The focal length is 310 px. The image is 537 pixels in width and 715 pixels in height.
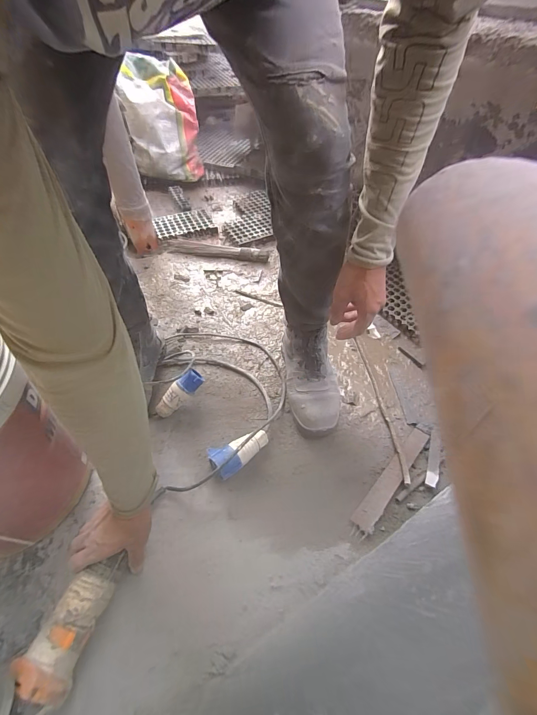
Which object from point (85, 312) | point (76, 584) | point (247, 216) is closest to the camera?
point (85, 312)

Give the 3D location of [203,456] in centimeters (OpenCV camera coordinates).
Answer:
(-13.1, 20.0, 61.8)

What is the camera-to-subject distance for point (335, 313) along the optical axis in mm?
501

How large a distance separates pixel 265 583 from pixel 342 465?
9.45 inches

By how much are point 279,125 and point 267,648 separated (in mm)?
673

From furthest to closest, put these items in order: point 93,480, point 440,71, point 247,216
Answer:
point 247,216 > point 93,480 > point 440,71

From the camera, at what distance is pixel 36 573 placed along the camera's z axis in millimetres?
499

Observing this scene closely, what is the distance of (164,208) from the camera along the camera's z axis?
1.338m

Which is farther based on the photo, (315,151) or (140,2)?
(315,151)

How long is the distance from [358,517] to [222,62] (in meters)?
2.189

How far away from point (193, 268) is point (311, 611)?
941mm

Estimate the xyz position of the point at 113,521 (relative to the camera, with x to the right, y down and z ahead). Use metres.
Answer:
(-0.222, 0.235, 0.440)

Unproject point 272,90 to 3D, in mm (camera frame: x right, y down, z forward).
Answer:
(4, -283, 325)

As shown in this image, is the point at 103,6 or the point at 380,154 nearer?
the point at 103,6

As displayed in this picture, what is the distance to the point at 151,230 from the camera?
107.7 centimetres

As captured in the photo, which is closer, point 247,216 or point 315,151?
point 315,151

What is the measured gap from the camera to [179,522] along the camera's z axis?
540mm

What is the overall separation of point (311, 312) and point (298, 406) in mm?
194

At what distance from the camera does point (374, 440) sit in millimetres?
642

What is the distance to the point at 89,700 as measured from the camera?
0.400 meters

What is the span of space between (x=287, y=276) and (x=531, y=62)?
61.5cm

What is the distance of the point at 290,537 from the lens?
52.5 cm

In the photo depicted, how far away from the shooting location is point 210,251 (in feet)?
3.626
